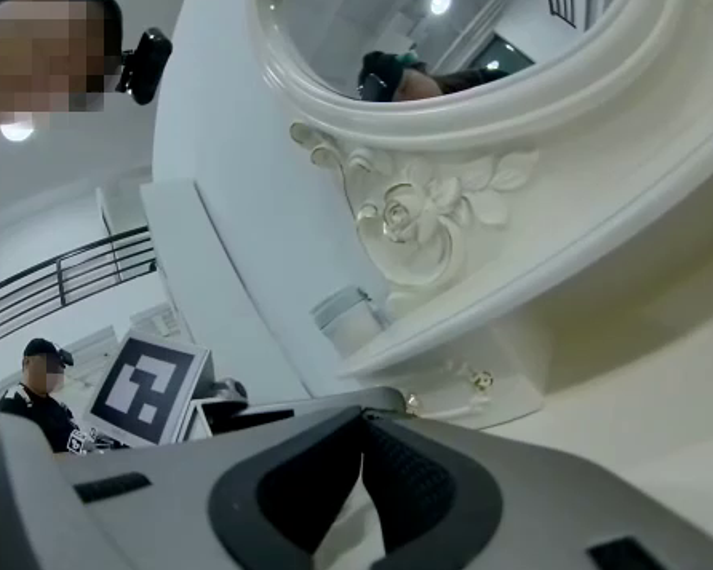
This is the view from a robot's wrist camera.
In three-dimensional space, how far apart are point (x=493, y=229) and point (x=235, y=79), in cm? Number only.
75.0
Can you measure point (x=306, y=275) to point (x=186, y=211), in cm? Number only.
77.2
Tell me the distance from the camera to point (x=493, y=229). Use cm. Number only.
21.1
In this photo, does point (x=374, y=240) lie less than 60 cm from the point the shot was taken from? (yes/no)
yes
